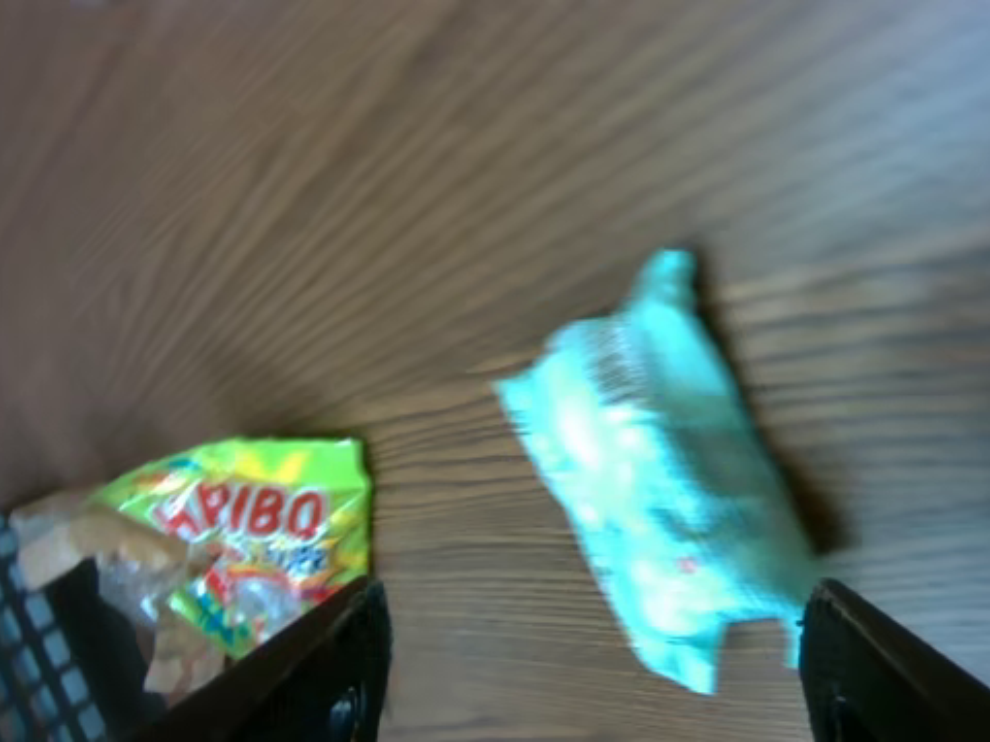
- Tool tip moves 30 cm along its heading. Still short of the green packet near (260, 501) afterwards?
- no
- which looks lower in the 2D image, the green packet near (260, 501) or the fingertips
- the fingertips
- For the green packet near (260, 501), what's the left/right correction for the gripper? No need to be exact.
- left: 6 in
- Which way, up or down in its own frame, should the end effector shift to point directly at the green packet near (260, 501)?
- down
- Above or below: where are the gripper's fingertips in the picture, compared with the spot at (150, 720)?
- above
